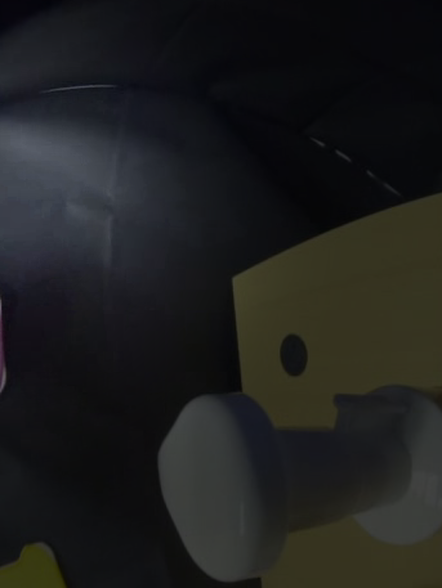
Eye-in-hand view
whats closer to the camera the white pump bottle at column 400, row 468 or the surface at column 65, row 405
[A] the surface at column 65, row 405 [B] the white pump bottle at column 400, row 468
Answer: [B] the white pump bottle at column 400, row 468
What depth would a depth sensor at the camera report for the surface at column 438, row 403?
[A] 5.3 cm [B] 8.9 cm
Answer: [B] 8.9 cm
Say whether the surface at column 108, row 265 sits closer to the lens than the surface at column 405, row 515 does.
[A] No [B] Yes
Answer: [A] No
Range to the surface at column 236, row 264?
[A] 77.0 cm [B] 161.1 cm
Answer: [A] 77.0 cm
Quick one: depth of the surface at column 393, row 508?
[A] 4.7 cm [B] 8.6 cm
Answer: [B] 8.6 cm
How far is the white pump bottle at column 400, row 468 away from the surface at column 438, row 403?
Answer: 2.1 cm
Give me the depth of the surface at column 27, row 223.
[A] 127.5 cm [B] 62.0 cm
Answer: [B] 62.0 cm
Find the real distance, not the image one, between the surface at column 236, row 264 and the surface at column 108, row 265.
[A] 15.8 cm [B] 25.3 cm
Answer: [B] 25.3 cm
